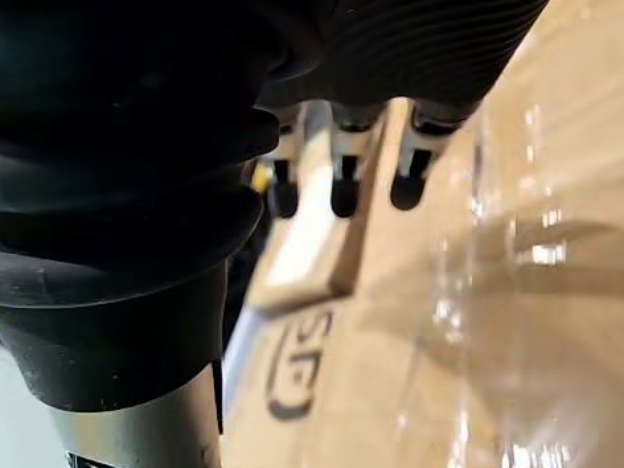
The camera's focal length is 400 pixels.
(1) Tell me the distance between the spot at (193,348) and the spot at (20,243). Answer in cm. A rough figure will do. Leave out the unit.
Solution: 3
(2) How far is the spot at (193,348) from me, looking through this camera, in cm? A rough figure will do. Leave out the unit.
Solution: 7
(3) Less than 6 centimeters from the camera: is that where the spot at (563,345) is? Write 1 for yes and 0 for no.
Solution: 0
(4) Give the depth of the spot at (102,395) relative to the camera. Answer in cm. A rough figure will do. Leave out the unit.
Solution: 6
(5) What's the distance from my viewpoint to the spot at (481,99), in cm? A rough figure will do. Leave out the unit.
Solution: 10
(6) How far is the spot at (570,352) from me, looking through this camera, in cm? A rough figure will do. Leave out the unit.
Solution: 13
